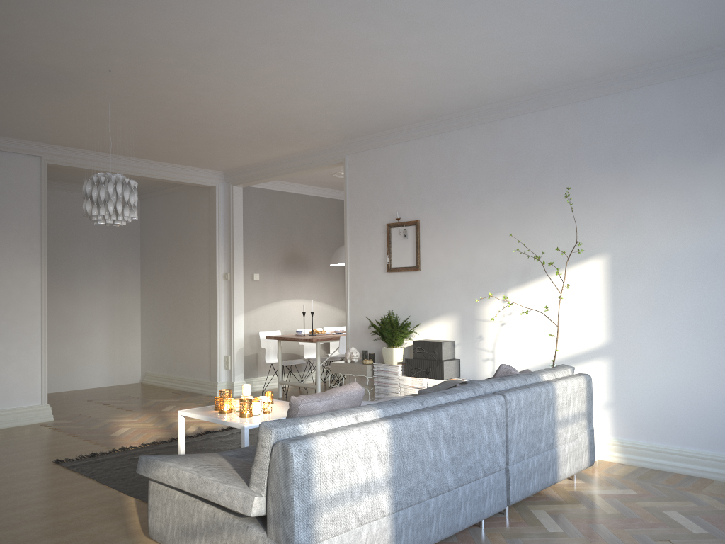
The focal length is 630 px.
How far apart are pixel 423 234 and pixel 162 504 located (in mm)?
3561

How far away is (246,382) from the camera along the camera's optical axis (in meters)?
7.89

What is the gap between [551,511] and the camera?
3.51 m

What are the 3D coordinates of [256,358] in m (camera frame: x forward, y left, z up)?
(8.23, 1.39, -1.01)

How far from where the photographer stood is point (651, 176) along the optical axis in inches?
173

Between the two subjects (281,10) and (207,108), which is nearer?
(281,10)

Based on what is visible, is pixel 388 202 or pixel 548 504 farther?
pixel 388 202

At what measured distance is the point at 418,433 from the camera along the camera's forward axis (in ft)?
9.09

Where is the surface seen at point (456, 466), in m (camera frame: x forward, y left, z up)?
(2.98, -0.44, -0.87)

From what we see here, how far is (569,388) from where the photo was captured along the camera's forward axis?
3864 millimetres

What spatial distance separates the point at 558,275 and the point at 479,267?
0.72 m

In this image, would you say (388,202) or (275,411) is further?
(388,202)

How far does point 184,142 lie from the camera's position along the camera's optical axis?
630 centimetres

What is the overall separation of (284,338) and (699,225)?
4.59 meters

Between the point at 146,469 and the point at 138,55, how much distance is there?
2.63 m

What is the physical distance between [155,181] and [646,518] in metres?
7.12

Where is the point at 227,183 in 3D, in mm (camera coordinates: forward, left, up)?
(7914, 1700, 1236)

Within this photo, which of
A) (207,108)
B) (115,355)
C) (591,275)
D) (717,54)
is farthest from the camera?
(115,355)

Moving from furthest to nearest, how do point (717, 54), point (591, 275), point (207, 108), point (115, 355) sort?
1. point (115, 355)
2. point (207, 108)
3. point (591, 275)
4. point (717, 54)

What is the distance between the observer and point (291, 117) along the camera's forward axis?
18.0ft

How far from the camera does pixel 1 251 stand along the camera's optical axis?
19.9 feet

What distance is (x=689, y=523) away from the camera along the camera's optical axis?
10.9ft

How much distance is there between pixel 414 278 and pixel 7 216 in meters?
3.99
